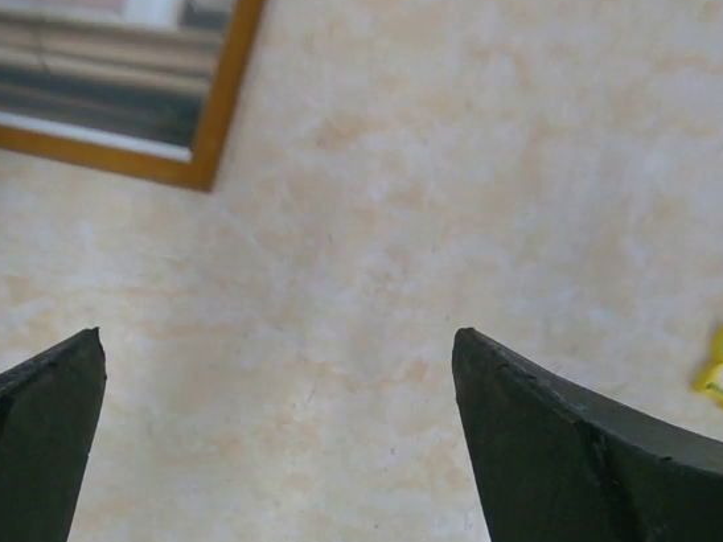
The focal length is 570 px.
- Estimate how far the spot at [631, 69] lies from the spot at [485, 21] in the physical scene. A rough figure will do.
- 124 millimetres
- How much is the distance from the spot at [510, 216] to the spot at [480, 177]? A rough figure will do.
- 40 millimetres
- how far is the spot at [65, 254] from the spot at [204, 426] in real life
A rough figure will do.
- 199 millimetres
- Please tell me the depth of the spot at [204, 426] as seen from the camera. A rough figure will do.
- 456 millimetres
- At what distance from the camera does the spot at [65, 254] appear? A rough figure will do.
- 484 millimetres
